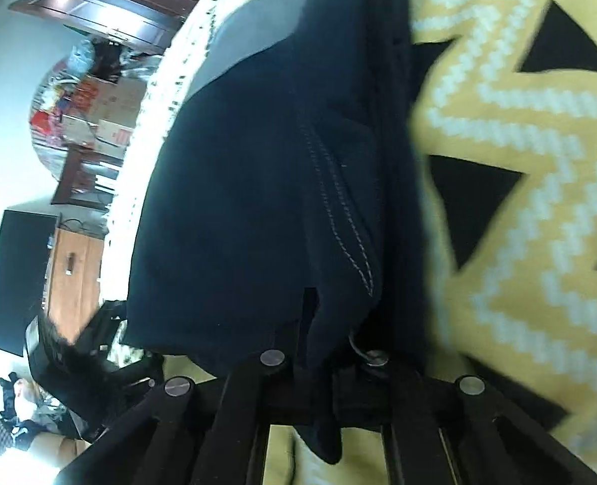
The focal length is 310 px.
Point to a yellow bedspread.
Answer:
(578, 96)

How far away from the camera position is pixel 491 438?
0.152 ft

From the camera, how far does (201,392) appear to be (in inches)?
2.92

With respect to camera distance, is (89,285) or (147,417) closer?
(147,417)

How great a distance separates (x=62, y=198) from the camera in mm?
1552

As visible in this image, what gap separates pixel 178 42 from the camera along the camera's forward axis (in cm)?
100.2

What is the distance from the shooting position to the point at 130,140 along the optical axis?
163.4cm

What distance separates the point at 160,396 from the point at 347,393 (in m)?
0.05

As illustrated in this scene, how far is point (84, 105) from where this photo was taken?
145.1 centimetres

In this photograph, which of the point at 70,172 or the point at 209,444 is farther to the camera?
the point at 70,172

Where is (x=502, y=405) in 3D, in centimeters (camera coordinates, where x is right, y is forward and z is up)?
(4.8, 5.5, -4.1)

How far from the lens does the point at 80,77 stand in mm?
1484

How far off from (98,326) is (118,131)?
169.0 cm

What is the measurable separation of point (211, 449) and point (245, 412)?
1.3cm

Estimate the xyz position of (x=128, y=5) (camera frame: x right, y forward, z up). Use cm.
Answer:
(-154.4, 176.3, 199.2)

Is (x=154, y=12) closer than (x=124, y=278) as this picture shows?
No

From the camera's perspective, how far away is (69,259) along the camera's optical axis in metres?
1.34

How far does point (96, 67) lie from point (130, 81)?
0.35 metres
